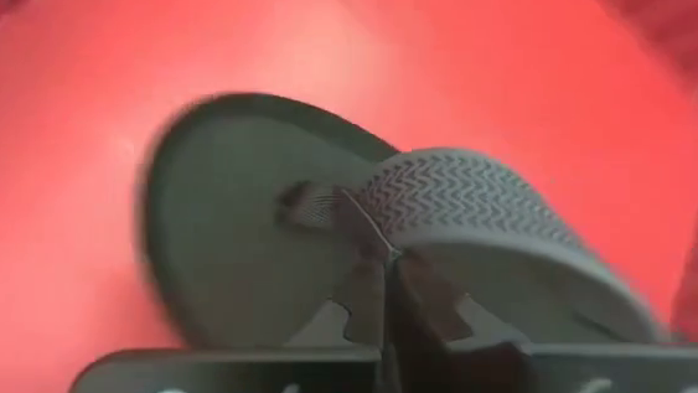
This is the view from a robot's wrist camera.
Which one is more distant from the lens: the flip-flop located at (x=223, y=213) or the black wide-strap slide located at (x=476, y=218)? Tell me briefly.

The more distant is the flip-flop.

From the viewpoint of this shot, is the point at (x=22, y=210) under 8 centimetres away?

no

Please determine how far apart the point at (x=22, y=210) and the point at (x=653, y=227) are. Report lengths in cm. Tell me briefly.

Somewhere around 34.8 centimetres.

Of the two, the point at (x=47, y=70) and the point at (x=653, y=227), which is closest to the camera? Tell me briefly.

The point at (x=47, y=70) is nearer the lens.

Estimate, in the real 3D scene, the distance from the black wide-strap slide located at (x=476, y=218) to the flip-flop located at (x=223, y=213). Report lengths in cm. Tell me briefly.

I get 10.7 centimetres.

